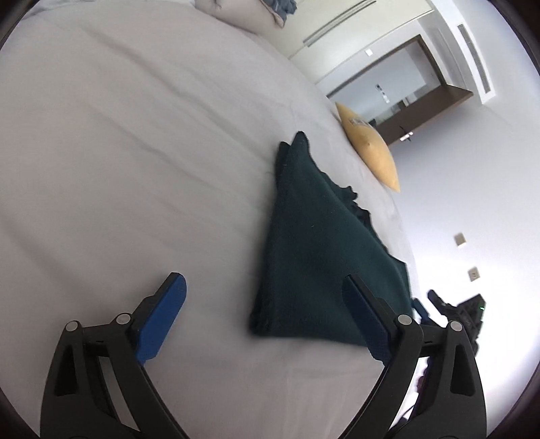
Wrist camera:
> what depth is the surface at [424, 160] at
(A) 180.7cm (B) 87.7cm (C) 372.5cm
(A) 180.7cm
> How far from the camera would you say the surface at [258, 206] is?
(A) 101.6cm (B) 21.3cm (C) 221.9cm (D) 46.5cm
(B) 21.3cm
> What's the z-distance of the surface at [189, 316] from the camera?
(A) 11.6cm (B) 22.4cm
(A) 11.6cm
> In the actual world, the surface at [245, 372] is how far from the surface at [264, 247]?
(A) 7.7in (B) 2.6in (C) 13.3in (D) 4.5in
(D) 4.5in
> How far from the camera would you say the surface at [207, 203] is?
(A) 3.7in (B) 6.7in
(B) 6.7in
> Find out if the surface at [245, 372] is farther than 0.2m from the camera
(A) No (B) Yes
(A) No
